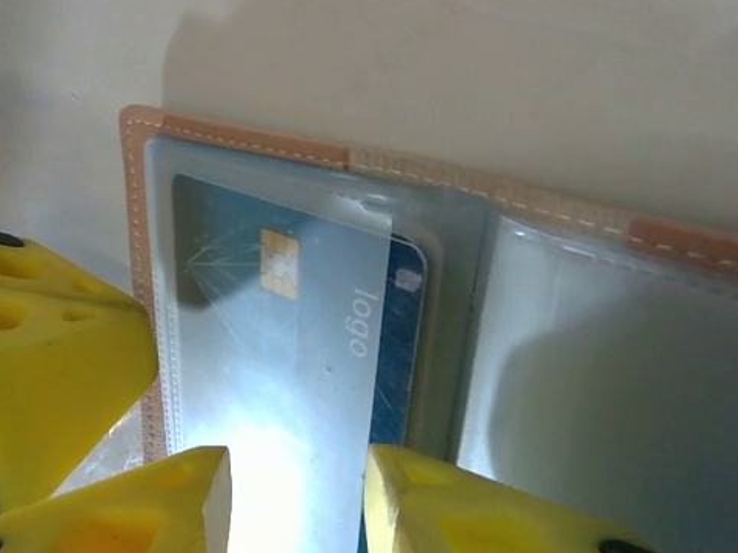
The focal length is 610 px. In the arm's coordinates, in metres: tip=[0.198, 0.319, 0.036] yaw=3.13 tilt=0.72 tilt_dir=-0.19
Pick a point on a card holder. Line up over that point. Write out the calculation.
Card holder: at (598, 352)
Going straight down, the gripper lands at: (355, 432)
Offset right in the picture ~ 0.034 m
Offset up in the picture ~ 0.024 m
Picture right, in the arm's axes = (cos(yaw), sin(yaw)) = (cos(3.13), sin(3.13)) = (-1.000, 0.012)
Picture up, in the arm's axes = (-sin(yaw), cos(yaw)) = (-0.012, -1.000)
Move = offset right * picture right + offset up * picture up = 0.034 * (-1.000, 0.012) + 0.024 * (-0.012, -1.000) = (-0.034, -0.024) m
Target = tip + move = (0.198, 0.319) + (-0.034, -0.024) = (0.164, 0.295) m
Length of the move = sqrt((-0.034)**2 + (-0.024)**2) = 0.042 m
Already lined up (within 0.02 m)? 0.042 >= 0.02, so no
